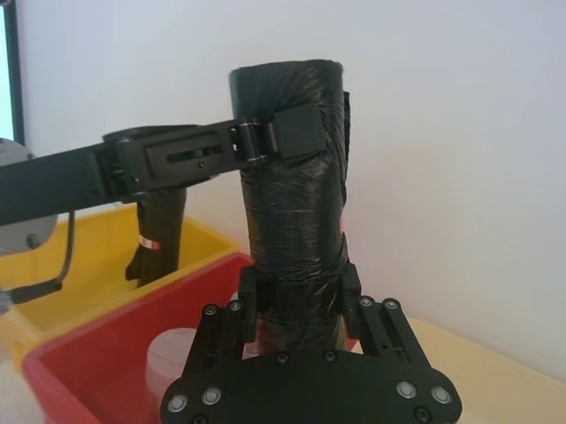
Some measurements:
1. How far off is point (463, 128) from whoever took this picture?
[a] 30 cm [b] 47 cm
a
2. In this image, which is closer: point (417, 250) or point (219, 148)?
[a] point (417, 250) [b] point (219, 148)
b
3. how far away is point (417, 250) from point (234, 203)
[a] 24 cm [b] 56 cm [c] 16 cm [d] 36 cm
a
4. Find the distance between point (139, 258) and the camera.
[a] 66 cm [b] 40 cm [c] 110 cm
b
5. Compare the depth of point (32, 122) and point (234, 203). Which is farther?
[a] point (234, 203) [b] point (32, 122)
b
6. Tell me the distance from the viewpoint to point (462, 130).
[a] 31 cm [b] 261 cm [c] 128 cm [d] 62 cm
a
